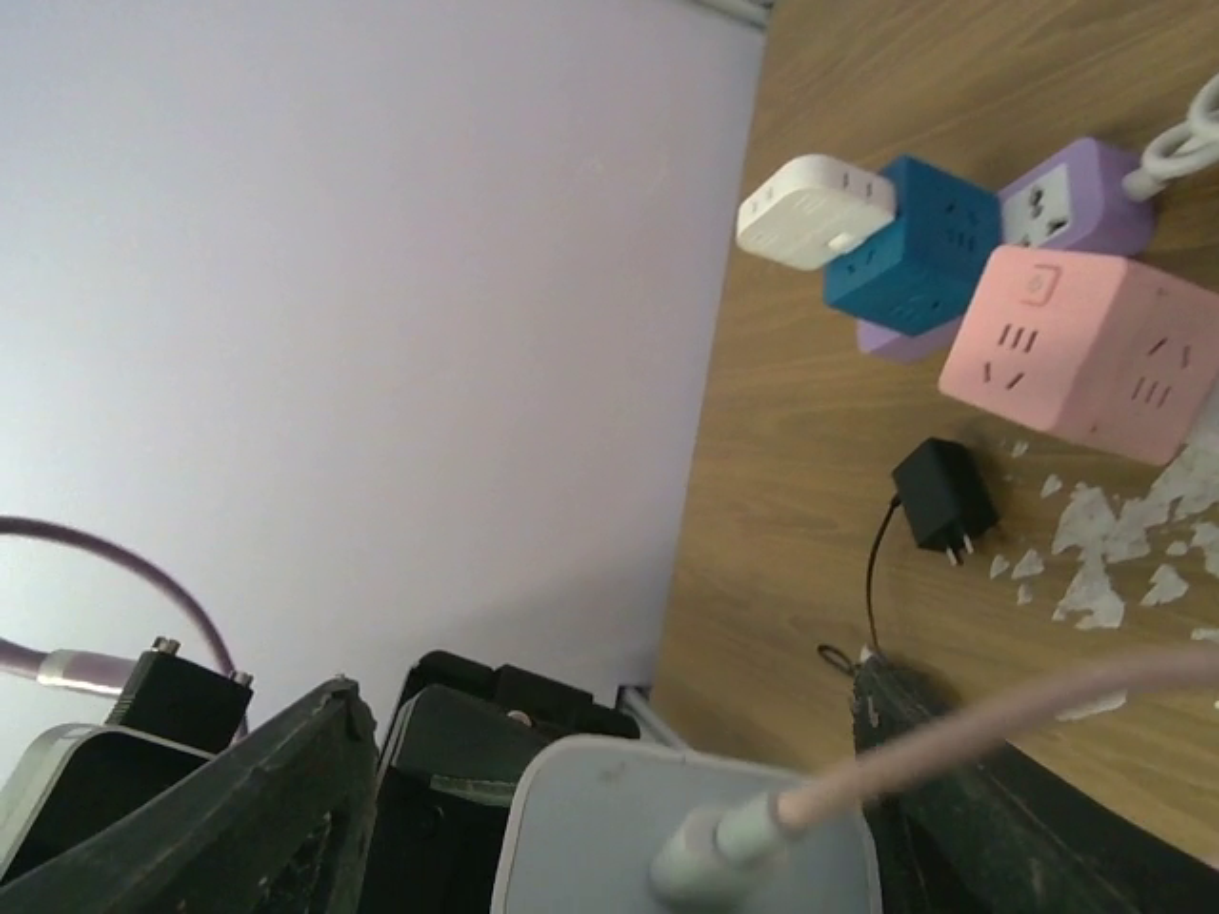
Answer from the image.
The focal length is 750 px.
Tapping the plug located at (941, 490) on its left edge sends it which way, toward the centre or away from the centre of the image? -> away from the centre
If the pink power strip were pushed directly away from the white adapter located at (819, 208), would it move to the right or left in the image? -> right
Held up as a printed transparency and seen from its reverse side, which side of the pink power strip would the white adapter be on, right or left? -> right
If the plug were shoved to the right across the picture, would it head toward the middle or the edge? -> the edge
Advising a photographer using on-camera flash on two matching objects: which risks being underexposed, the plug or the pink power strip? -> the plug
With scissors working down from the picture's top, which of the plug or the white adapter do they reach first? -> the white adapter
